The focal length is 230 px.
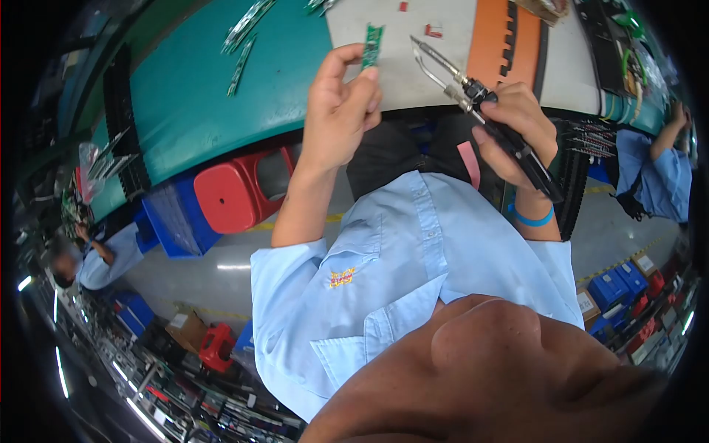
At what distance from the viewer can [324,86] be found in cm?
18.4

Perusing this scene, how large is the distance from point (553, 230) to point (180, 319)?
2908mm

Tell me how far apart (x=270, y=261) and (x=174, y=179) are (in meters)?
0.88

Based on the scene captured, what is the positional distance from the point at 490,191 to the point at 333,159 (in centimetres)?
46.6

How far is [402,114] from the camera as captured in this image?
54.5 cm

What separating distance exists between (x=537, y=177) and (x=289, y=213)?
296 mm

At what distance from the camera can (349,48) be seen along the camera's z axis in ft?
0.56

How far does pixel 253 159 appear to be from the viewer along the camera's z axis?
74.6 cm

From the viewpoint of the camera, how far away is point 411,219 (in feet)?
1.19

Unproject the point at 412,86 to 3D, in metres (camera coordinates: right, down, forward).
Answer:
(0.066, -0.168, 0.249)

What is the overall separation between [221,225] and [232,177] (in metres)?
0.23

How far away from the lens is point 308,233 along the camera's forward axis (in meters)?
0.34

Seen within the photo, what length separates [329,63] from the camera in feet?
0.57

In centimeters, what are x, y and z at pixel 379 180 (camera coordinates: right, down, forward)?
(4.2, -8.7, 51.6)

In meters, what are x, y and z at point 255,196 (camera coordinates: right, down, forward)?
(-0.365, -0.078, 0.726)

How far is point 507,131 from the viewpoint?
0.538ft

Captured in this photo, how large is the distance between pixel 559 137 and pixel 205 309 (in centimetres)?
282.2

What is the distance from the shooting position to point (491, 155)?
18.4cm
